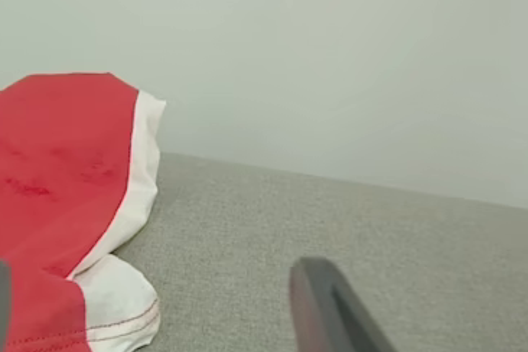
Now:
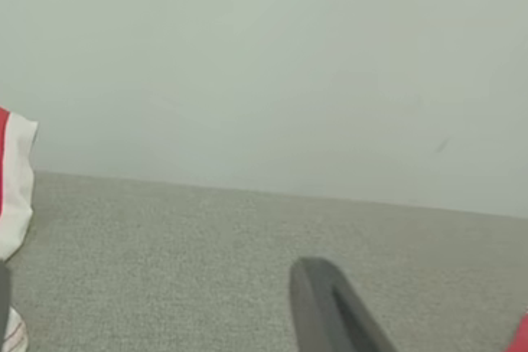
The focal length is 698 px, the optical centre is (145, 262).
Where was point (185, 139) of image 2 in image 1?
[299, 126]
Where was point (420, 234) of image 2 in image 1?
out of view
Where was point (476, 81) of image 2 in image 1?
out of view
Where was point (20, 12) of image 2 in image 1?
out of view
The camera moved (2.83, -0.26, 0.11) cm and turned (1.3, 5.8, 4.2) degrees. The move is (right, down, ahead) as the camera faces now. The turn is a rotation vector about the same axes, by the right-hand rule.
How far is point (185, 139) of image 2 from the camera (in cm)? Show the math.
In image 1: (299, 126)
Lens distortion: small
Without the rotation = (299, 126) rotated by (-1.3, -5.8, -4.2) degrees = (216, 136)
Parallax in x = 216 − 185 = 31 px
Pixels from centre = 216 − 145 = 71 px
Depth = (focal length × move right − pixels from centre × move ahead) ÷ parallax = (698 × 2.83 − 71 × 0.11) ÷ 31 = (1975.34 − 7.81) ÷ 31 = 1967.53 ÷ 31 = 63.5 cm
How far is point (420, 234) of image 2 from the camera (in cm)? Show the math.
In image 1: out of view, so can't triangulate
Estimated depth ≈ 43.2 cm
